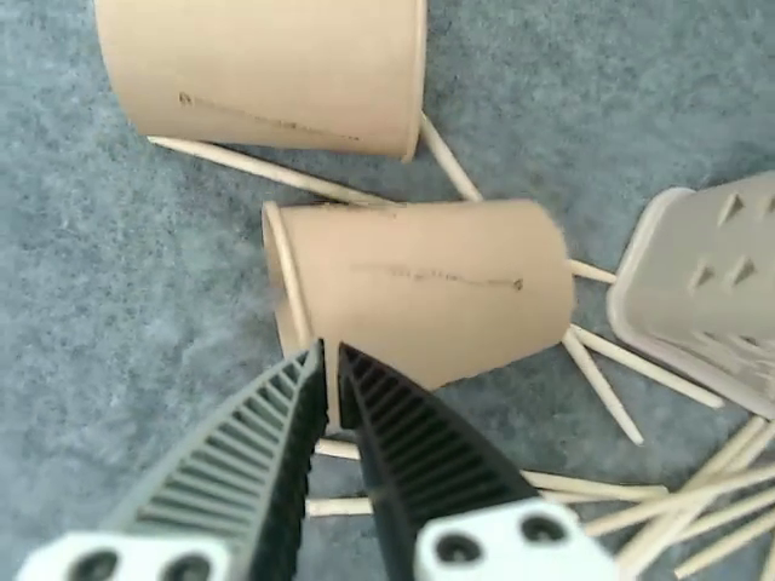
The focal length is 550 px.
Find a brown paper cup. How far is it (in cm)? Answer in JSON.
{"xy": [281, 73], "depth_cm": 15.7}
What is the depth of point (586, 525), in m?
0.230
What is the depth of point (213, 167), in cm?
20.3
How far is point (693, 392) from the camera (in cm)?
24.0
